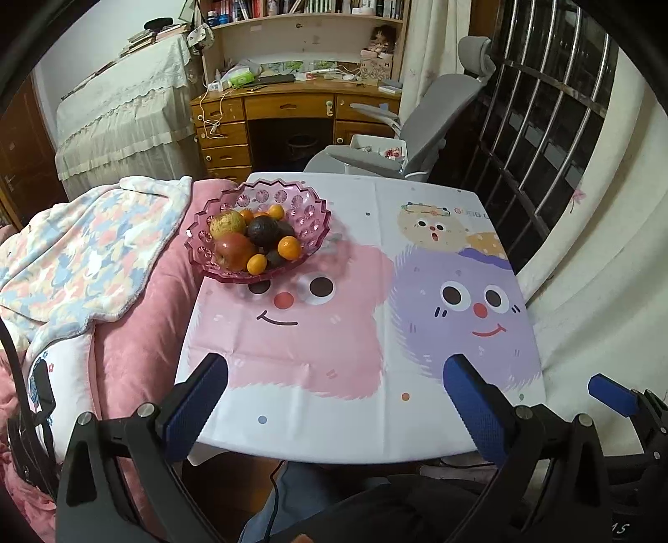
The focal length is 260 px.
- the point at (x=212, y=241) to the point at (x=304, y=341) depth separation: 7.5 cm
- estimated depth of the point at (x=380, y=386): 36.1 cm
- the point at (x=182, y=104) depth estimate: 107.7 cm
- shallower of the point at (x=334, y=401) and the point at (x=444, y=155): The point at (x=334, y=401)
